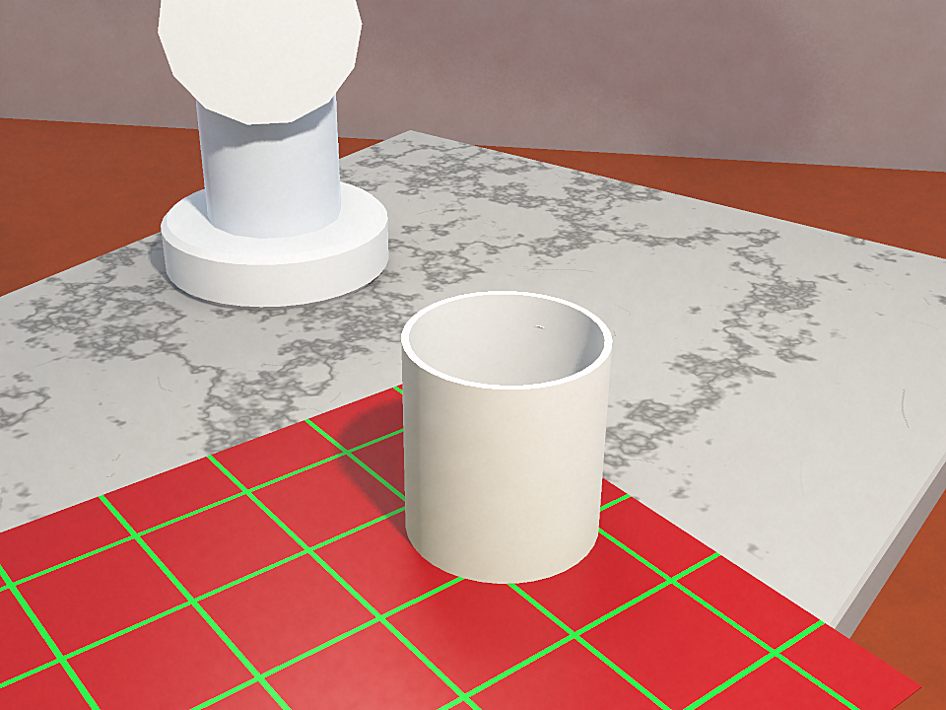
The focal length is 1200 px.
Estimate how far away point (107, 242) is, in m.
3.075
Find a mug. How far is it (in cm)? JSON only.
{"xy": [504, 445], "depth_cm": 45.9}
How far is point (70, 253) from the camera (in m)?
3.008
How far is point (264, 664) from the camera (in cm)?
45.0
